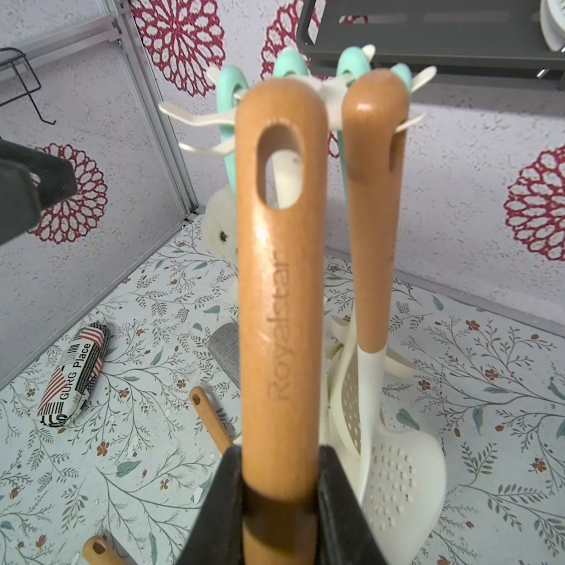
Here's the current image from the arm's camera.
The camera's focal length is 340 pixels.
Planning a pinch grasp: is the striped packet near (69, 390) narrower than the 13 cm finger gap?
Yes
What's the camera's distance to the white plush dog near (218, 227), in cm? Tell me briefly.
The estimated depth of the white plush dog near (218, 227) from the camera is 44.9 cm.
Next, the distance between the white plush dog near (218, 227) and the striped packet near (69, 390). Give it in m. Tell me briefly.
Straight-line distance, the white plush dog near (218, 227) to the striped packet near (69, 390): 0.316 m.
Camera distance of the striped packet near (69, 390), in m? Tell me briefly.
From the viewpoint of this photo, the striped packet near (69, 390) is 0.490 m away.
